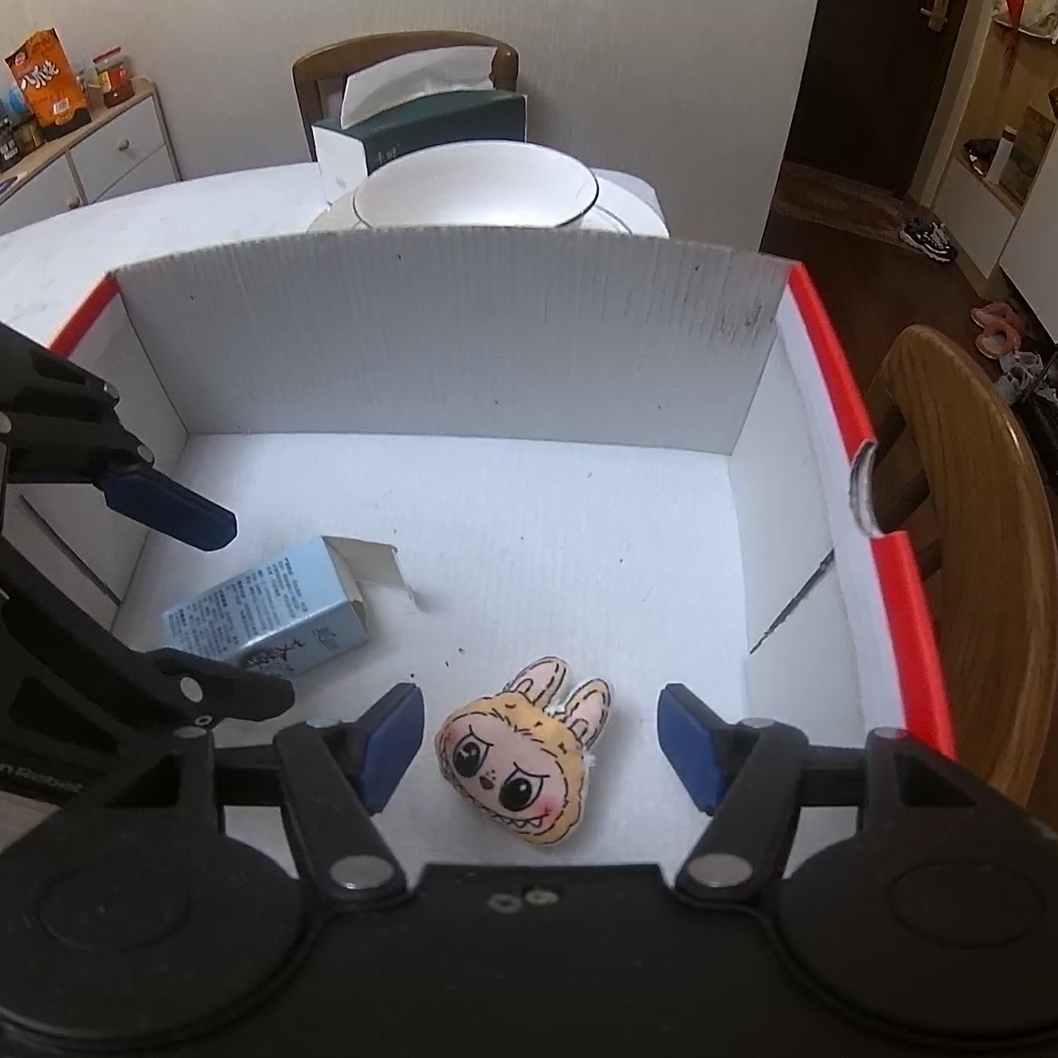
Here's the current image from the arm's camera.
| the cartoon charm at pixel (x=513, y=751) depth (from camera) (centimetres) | 17.5 |
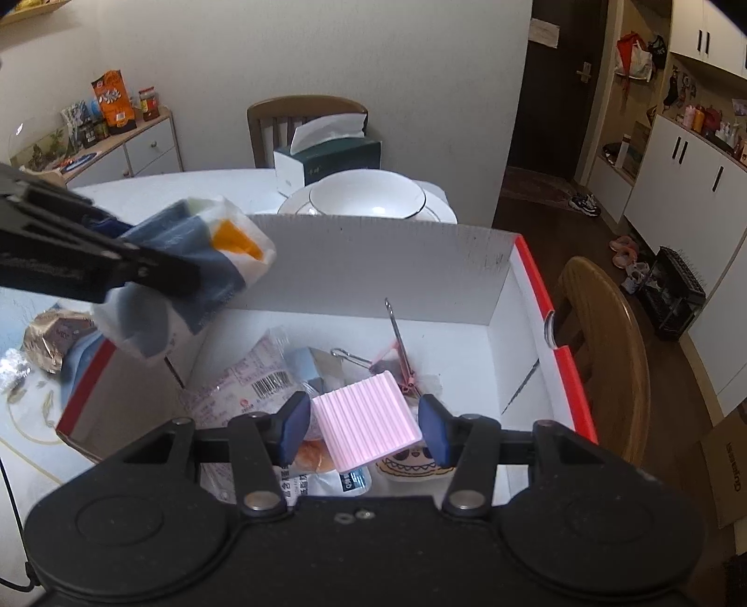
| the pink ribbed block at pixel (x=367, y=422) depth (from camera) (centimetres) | 14.7 |
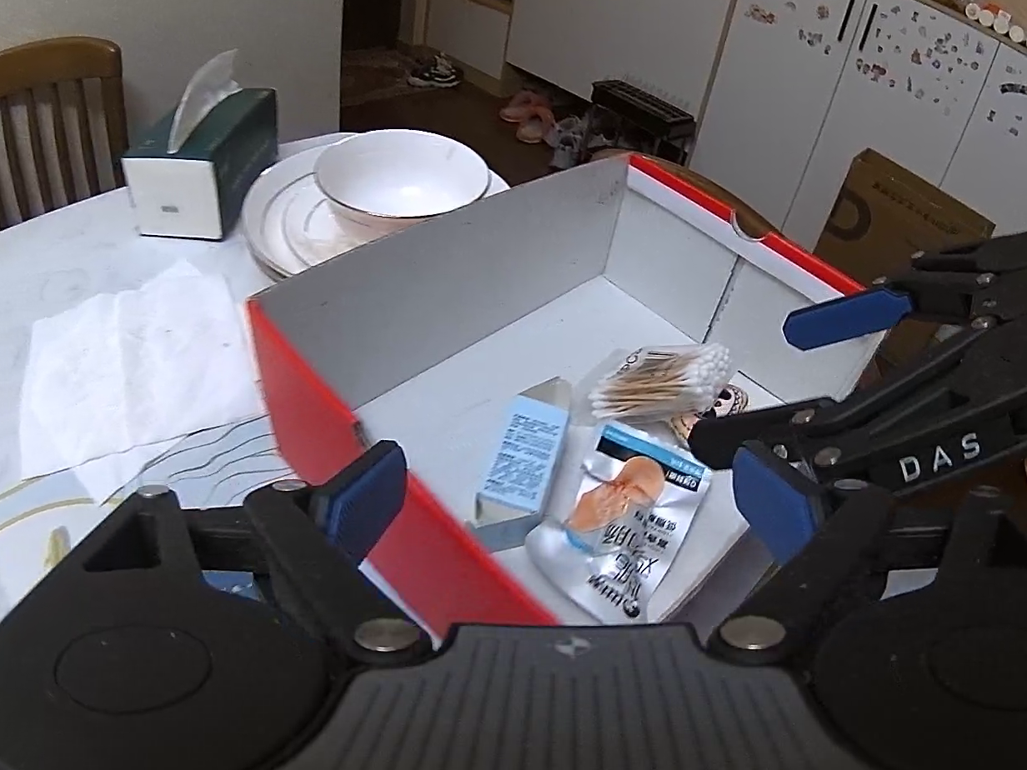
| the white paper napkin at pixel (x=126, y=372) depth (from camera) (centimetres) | 32.0 |
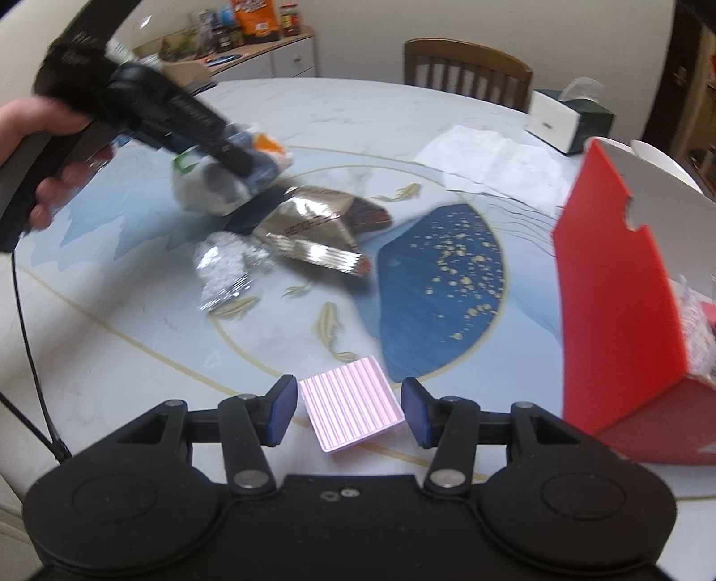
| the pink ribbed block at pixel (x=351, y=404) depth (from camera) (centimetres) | 15.0 |
